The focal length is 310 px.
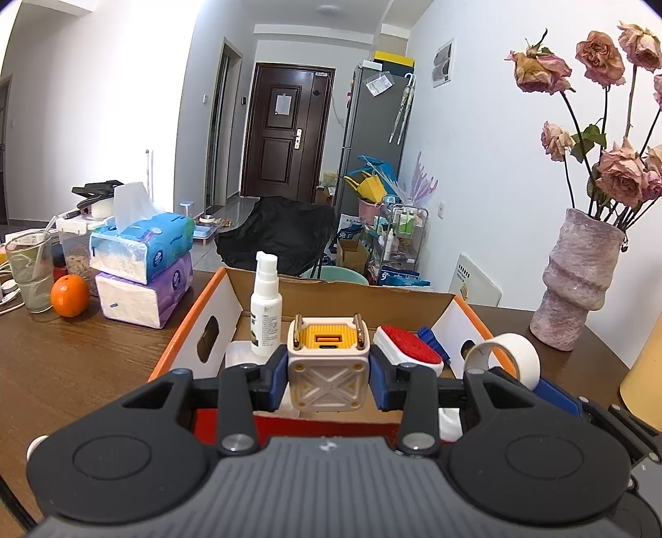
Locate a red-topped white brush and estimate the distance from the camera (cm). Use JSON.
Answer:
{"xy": [410, 349], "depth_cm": 30.3}

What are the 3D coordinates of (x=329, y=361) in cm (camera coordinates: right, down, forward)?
(0.0, 3.5, 12.3)

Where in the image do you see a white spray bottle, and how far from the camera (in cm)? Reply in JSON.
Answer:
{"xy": [266, 310], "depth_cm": 26.8}

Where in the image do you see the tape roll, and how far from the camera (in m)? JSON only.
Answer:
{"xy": [511, 358], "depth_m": 0.146}

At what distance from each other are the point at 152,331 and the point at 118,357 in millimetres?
65

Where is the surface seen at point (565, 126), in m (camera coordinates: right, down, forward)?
(0.770, -0.488, 0.700)

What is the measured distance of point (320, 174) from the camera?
4.46 m

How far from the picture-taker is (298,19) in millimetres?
3078

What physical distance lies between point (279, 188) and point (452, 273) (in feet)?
11.73

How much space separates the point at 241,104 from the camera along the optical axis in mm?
3734

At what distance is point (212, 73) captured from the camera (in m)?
2.53

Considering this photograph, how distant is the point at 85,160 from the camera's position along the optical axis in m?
2.15

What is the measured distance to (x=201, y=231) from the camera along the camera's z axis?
2.58 metres

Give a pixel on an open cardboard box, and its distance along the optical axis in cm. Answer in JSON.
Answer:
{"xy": [215, 306], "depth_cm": 34.0}

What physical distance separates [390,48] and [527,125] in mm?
2796

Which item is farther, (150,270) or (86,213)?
(86,213)

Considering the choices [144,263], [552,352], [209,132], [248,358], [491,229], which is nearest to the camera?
[248,358]

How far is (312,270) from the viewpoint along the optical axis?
1.70 m

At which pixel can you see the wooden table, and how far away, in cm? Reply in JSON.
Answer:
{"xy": [83, 364], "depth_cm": 26.4}

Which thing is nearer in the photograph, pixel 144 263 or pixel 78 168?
pixel 144 263

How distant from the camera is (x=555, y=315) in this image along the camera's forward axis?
0.44 metres

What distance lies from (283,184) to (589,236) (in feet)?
14.76

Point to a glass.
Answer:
(31, 271)
